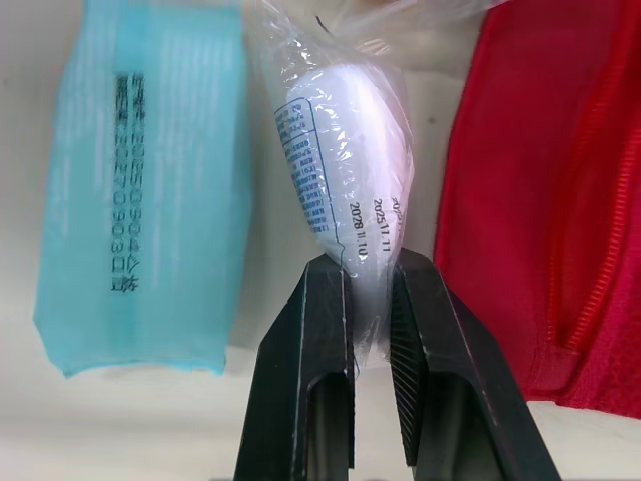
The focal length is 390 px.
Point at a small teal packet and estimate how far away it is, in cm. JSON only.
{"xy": [150, 204], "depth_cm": 8.7}
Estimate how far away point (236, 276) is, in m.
0.09
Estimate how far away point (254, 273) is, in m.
0.10
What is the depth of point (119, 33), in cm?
8.3
